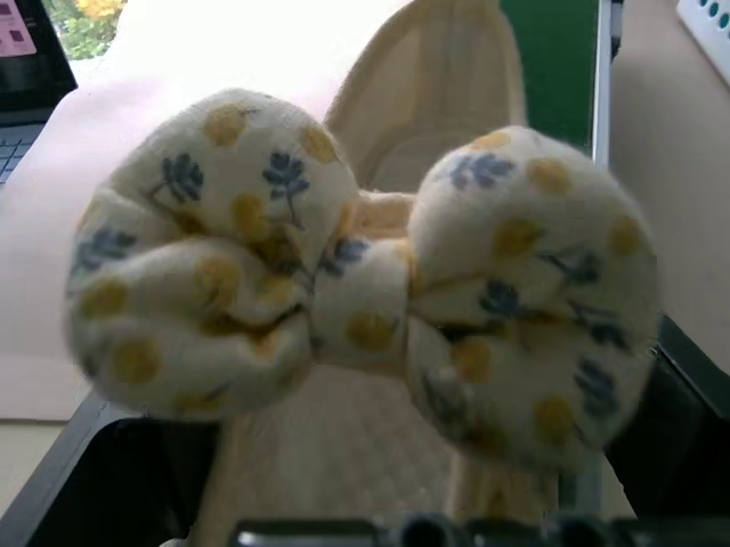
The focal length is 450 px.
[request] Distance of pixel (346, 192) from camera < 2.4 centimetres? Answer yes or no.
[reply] no
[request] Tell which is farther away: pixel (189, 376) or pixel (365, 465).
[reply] pixel (365, 465)
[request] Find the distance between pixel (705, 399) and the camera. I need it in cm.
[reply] approximately 5.6 centimetres
